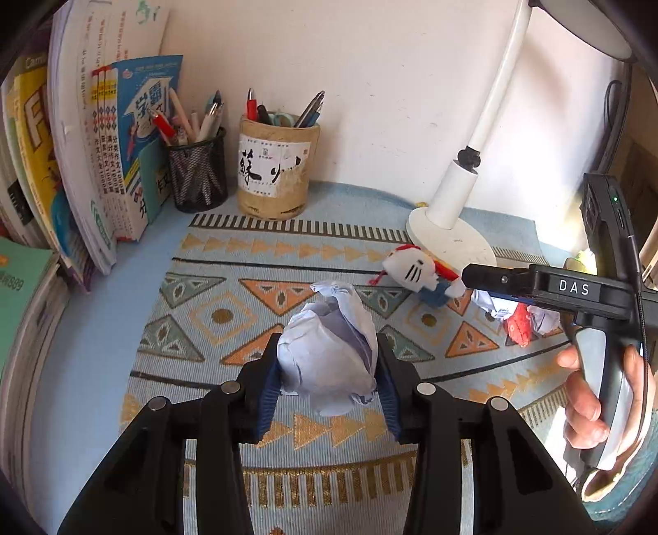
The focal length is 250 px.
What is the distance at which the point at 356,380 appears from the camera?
0.09 metres

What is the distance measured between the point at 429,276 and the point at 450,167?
18.2 cm

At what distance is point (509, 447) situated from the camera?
43 millimetres

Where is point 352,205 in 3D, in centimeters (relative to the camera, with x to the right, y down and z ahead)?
(3.9, -10.3, 36.8)

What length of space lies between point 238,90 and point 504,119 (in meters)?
0.42

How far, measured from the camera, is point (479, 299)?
0.26m

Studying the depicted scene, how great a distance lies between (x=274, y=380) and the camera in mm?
88

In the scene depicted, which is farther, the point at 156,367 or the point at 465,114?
the point at 465,114

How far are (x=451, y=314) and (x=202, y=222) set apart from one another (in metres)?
0.32

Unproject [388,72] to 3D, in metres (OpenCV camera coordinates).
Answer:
(0.084, -0.271, 0.252)

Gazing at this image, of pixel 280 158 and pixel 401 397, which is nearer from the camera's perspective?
pixel 401 397

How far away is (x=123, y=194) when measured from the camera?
0.19 m

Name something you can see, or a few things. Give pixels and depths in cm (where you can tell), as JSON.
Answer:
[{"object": "tabletop", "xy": [82, 329]}, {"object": "patterned mat", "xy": [230, 313], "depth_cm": 20.7}, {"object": "crumpled paper ball", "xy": [329, 362], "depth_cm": 8.5}]

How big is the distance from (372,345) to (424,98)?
1.167ft

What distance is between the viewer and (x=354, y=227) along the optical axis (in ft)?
1.09

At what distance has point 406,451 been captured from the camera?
14.9cm

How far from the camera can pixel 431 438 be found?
2.08 inches

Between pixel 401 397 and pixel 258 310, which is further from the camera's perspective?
pixel 258 310
